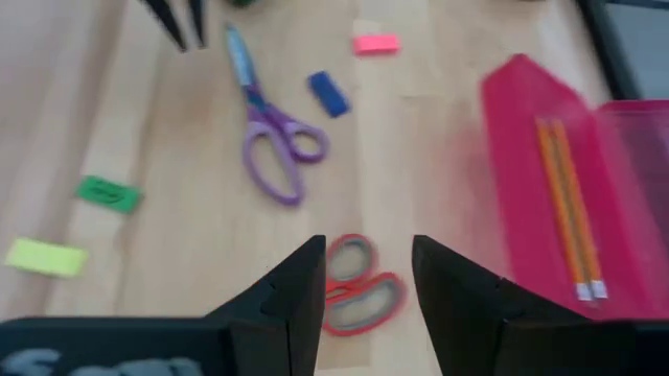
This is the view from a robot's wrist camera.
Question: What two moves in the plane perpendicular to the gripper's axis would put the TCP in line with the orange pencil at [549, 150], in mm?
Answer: 203 mm to the right / 25 mm down.

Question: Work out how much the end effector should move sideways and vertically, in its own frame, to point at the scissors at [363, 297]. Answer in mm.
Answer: 11 mm to the right / 119 mm down.

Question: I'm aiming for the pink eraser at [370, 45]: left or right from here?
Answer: Right.

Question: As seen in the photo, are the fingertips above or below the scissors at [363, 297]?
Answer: Above.

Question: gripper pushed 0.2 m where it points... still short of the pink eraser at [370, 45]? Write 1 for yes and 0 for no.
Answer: 1

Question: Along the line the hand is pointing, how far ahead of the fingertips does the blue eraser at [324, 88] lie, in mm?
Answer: 250 mm.

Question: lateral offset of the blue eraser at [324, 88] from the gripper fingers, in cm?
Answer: 2.2 cm to the left.

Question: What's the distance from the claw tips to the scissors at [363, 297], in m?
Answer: 0.174 m.

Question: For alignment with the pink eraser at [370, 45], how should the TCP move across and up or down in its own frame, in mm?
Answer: 26 mm to the right / 74 mm up.

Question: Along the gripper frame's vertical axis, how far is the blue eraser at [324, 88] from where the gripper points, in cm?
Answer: 3.3 cm up.

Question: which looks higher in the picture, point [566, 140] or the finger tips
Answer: Point [566, 140].

